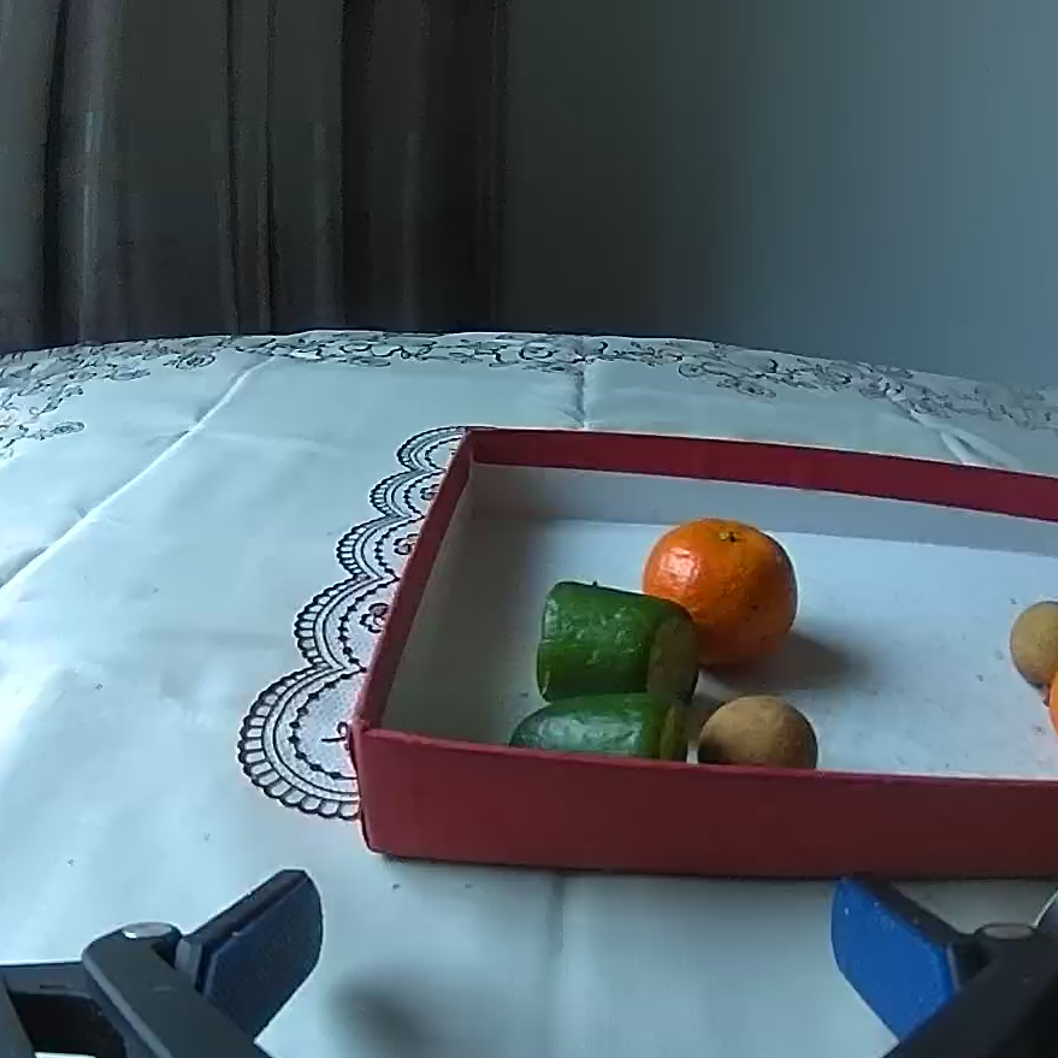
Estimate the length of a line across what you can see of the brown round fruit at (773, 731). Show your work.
Real size ≈ 2.5 cm
Edges: (703, 728), (813, 733)
Size in the image = √((813 − 703)² + (733 − 728)²) = 110 px
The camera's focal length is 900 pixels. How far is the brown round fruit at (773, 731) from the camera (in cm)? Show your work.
Depth = focal length × real size / size in the image = 900 × 2.5 / 110 = 20.5 cm
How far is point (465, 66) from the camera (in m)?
1.090
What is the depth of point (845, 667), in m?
0.262
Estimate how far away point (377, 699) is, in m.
0.188
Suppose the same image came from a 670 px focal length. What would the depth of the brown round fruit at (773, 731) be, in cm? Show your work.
Depth = focal length × real size / size in the image = 670 × 2.5 / 110 = 15.2 cm
